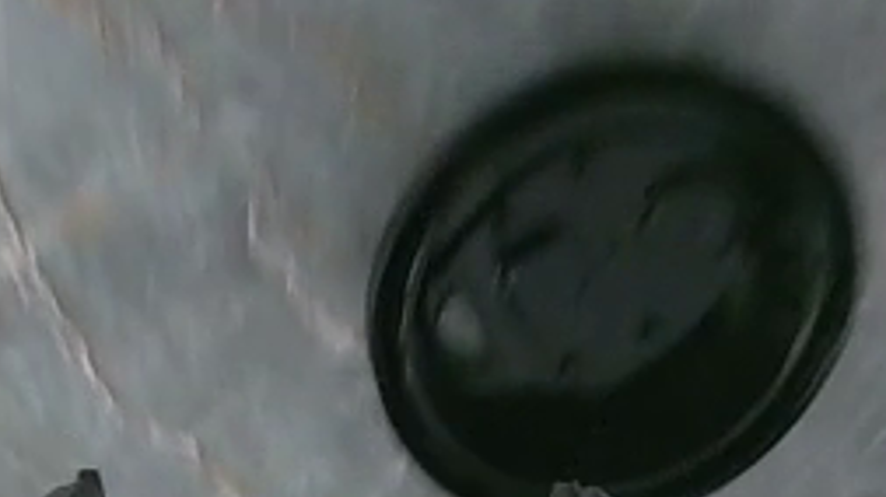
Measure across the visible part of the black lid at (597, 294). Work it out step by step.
Physical size ≈ 8.7 cm
Edge pixels: (372, 294), (852, 294)
Size in the image = 852 − 372 = 480 px
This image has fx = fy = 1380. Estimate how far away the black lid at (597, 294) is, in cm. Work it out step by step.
Depth = focal length × physical size ÷ size in the image = 1380 × 8.7 ÷ 480 = 25.0 cm
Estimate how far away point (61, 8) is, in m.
0.220
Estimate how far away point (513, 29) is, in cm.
23.3
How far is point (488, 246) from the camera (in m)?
0.245
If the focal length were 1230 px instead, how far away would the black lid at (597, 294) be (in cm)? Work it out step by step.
Depth = focal length × physical size ÷ size in the image = 1230 × 8.7 ÷ 480 = 22.3 cm
